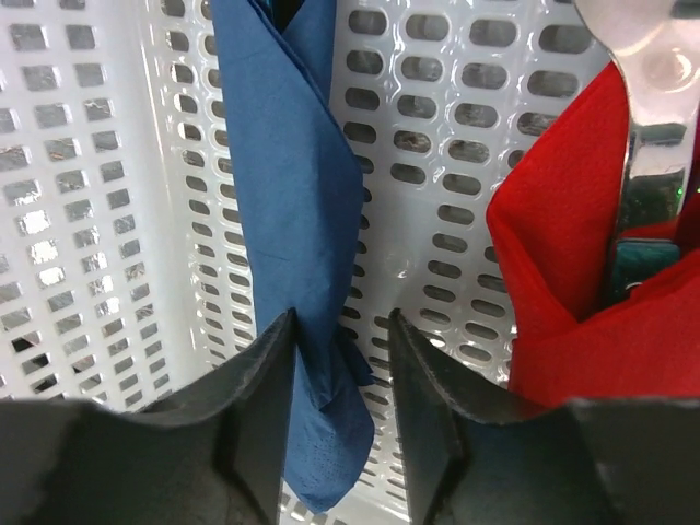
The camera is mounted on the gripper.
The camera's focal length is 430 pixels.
**Question:** Please tell me the depth of the point at (188,265) as seen from the camera. Answer in meters.
**Answer:** From the viewpoint of this photo, the point at (188,265) is 0.177 meters away.

**Question:** camera to the point at (47,470) distance pls
Answer in meters.
**Answer:** The camera is separated from the point at (47,470) by 0.032 meters.

**Question:** Which sits further from the lens, the point at (611,242) or the point at (435,314)?
**Answer:** Out of the point at (435,314) and the point at (611,242), the one further from the camera is the point at (435,314).

**Question:** Given 0.07 meters, is the point at (46,188) nearer the camera than that? Return a boolean.
**Answer:** false

